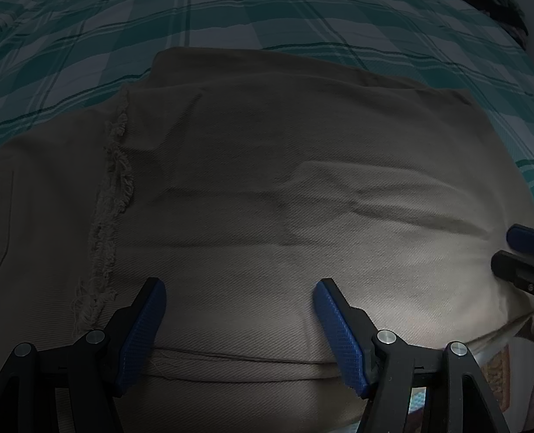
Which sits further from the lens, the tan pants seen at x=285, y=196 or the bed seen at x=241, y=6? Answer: the bed
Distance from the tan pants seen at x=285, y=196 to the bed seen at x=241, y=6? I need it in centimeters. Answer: 32.9 cm
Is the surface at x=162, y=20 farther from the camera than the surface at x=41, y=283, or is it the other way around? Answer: the surface at x=162, y=20
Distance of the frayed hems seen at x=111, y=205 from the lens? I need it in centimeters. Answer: 12.1 cm
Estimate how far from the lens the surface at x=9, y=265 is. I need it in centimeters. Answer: 10.2 cm
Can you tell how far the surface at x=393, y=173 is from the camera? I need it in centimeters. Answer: 14.3 cm
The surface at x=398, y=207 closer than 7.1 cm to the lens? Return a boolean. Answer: false
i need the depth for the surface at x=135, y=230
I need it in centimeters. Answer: 11.7 cm
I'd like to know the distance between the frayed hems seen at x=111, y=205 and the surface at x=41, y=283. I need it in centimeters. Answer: 6.0 cm
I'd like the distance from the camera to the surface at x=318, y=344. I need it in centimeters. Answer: 9.9 cm
